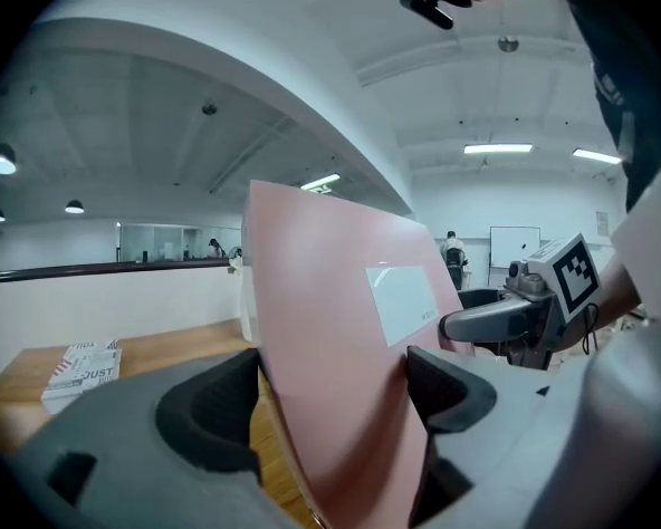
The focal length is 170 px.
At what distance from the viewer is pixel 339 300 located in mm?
99

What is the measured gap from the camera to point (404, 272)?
0.13 m

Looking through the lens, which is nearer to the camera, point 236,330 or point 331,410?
point 331,410

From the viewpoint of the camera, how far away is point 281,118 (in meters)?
2.29

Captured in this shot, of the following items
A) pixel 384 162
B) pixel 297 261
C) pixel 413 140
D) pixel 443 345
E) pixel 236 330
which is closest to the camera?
pixel 297 261

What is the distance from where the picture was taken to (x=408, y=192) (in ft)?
11.13

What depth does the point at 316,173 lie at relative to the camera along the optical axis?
4.30 m

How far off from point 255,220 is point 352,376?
0.11 metres

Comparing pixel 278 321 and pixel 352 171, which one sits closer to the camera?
pixel 278 321

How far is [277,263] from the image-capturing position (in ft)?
0.30

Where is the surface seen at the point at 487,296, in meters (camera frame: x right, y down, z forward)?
(0.210, 0.042, 0.174)

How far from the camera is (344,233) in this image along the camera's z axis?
113mm

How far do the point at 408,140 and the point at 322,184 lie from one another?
90.63 inches

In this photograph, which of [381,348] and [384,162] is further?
[384,162]

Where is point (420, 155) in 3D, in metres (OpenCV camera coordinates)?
(2.006, -2.449, 3.115)

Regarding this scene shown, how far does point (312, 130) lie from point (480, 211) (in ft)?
12.89

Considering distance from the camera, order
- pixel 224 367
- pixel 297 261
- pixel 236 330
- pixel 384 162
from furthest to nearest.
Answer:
1. pixel 384 162
2. pixel 236 330
3. pixel 297 261
4. pixel 224 367

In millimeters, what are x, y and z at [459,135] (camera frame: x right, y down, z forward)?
(2435, -2459, 2235)

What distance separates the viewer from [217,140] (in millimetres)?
2601

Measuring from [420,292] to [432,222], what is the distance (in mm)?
4324

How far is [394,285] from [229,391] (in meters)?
0.12

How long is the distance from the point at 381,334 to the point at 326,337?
3.9 centimetres

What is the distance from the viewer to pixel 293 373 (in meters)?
0.07
